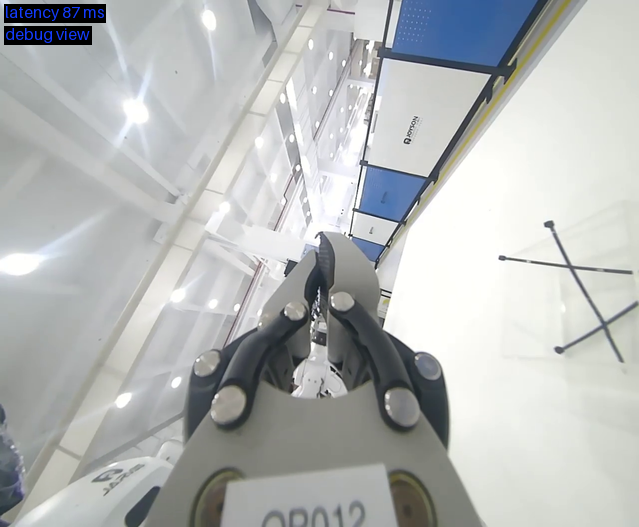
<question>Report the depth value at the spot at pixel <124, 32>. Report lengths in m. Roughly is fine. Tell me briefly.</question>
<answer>Somewhere near 2.7 m.</answer>
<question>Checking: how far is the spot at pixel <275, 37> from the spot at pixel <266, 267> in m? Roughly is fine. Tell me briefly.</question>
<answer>5.4 m</answer>
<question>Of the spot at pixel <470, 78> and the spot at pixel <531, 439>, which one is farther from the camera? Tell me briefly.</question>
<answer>The spot at pixel <470, 78> lies farther out.</answer>
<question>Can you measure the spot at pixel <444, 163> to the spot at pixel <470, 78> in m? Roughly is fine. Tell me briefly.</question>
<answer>Around 1.0 m.</answer>
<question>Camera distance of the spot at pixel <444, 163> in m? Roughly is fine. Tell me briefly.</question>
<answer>That's 2.9 m.</answer>
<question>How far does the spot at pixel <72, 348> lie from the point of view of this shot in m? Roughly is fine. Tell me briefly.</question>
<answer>Its depth is about 3.1 m.</answer>
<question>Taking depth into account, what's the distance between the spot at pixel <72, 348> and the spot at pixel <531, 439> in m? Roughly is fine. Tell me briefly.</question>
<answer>My estimate is 4.8 m.</answer>
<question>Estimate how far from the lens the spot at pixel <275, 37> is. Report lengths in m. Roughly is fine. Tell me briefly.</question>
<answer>About 4.8 m.</answer>
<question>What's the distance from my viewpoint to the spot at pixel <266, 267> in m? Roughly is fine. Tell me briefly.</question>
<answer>Depth: 6.4 m.</answer>
